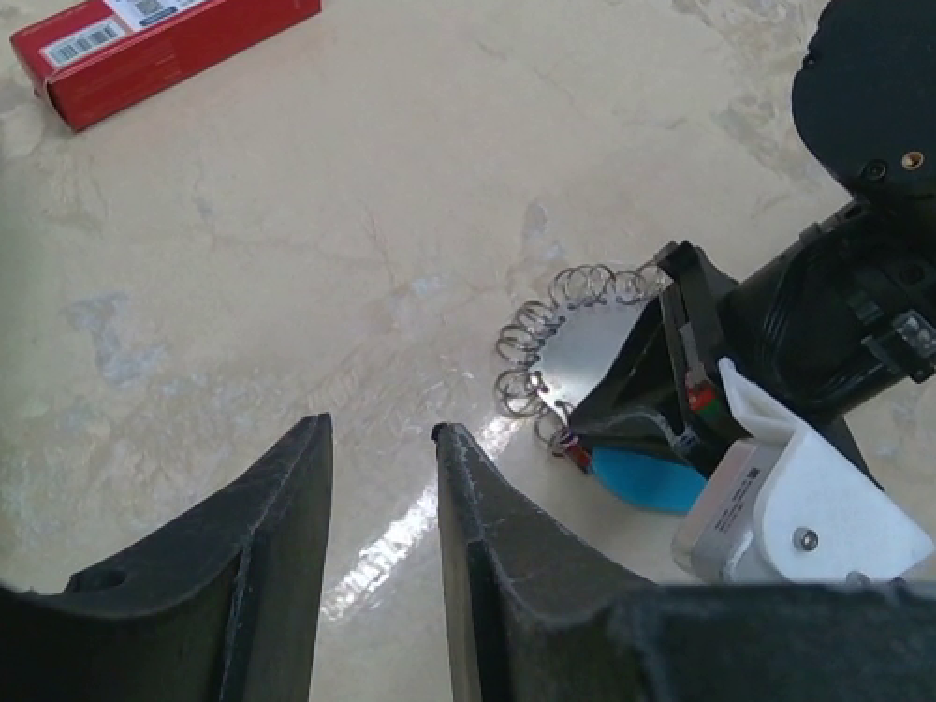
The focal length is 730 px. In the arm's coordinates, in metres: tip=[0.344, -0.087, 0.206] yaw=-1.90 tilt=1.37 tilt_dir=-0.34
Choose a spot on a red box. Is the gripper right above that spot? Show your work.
Red box: pixel (109, 51)
Where the gripper would land: (374, 598)
Error right in the picture: about -0.159 m
Error up in the picture: about 0.282 m
Picture right, in the arm's axes = (cos(yaw), sin(yaw)) = (cos(-1.90), sin(-1.90)) = (-0.323, -0.946)
Picture up, in the arm's axes = (-sin(yaw), cos(yaw)) = (0.946, -0.323)
Move = error right * picture right + error up * picture up = -0.159 * (-0.323, -0.946) + 0.282 * (0.946, -0.323) = (0.318, 0.059) m
Goal = tip + move = (0.344, -0.087) + (0.318, 0.059) = (0.662, -0.028) m
Distance to move = sqrt(0.318^2 + 0.059^2) = 0.323 m
Lined up (within 0.02 m)? 0.323 >= 0.02, so no
